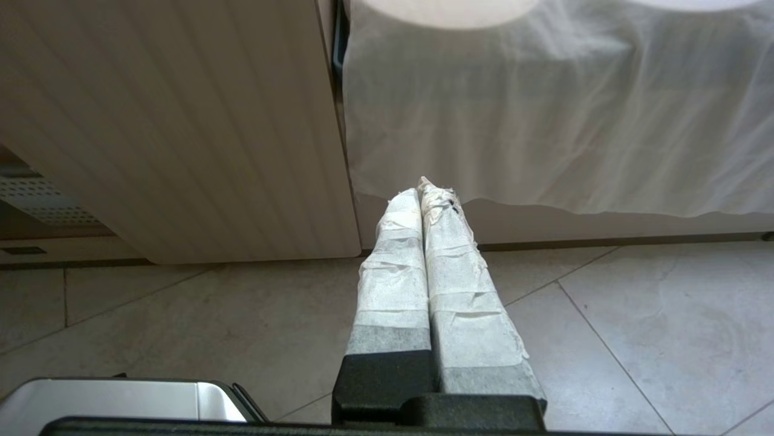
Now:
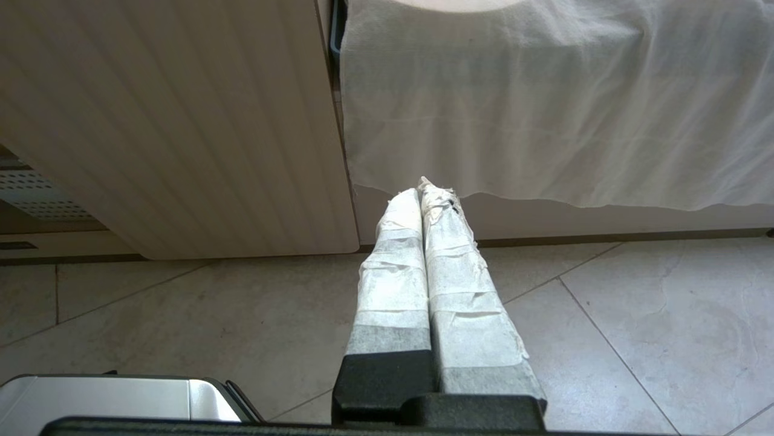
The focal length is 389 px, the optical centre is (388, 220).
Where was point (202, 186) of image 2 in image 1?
[208, 194]
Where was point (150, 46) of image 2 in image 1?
[160, 63]
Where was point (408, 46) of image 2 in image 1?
[408, 60]
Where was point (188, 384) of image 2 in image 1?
[197, 386]
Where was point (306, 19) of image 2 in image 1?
[310, 37]
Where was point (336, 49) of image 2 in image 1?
[339, 64]
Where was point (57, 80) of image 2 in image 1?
[71, 94]
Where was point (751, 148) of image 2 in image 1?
[743, 156]
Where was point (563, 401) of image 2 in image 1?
[561, 403]
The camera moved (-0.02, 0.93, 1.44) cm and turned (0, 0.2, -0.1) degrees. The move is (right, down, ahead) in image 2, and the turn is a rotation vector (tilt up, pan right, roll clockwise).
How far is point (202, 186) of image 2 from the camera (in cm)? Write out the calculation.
Same point in image 1: (208, 194)
Lens distortion: small
Corrected for the turn = (208, 194) rotated by (0, -0.2, 0.1) degrees = (206, 194)
Shift in y = 194 - 186 = 8 px, too small to triangulate
Depth by eye ≈ 54.9 cm
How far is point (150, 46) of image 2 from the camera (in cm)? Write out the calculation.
Same point in image 1: (160, 63)
Lens distortion: small
Corrected for the turn = (160, 63) rotated by (0, -0.2, 0.1) degrees = (158, 62)
Shift in y = 62 - 46 = 16 px
Pixels from centre = 62 - 220 = -158 px
Depth = (focal length * move down - pixels from centre * move ahead) / shift = (389 * 0.93 - (-158) * 1.44) / 16 = (361.77 - (-227.52)) / 16 = 589.29 / 16 = 36.8 cm
